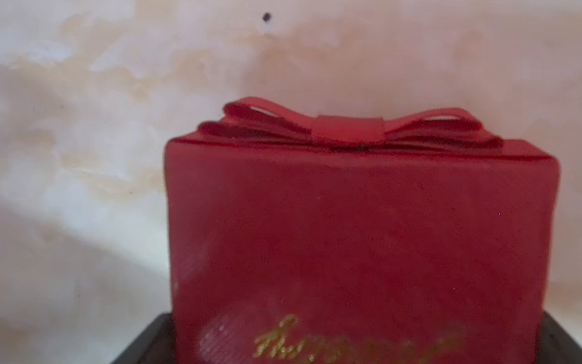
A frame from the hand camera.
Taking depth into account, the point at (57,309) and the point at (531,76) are 0.174 m apart.
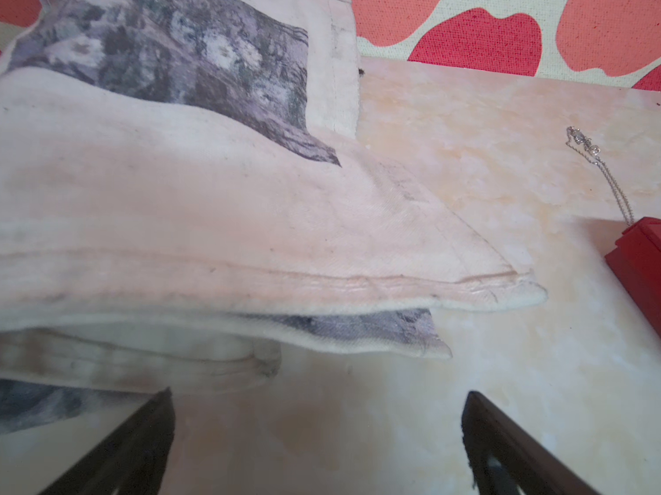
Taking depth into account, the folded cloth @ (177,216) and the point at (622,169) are 0.390 m apart.
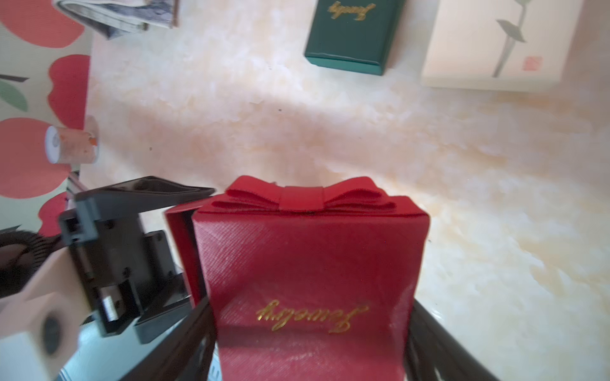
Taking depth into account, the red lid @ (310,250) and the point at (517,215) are 0.215 m apart.
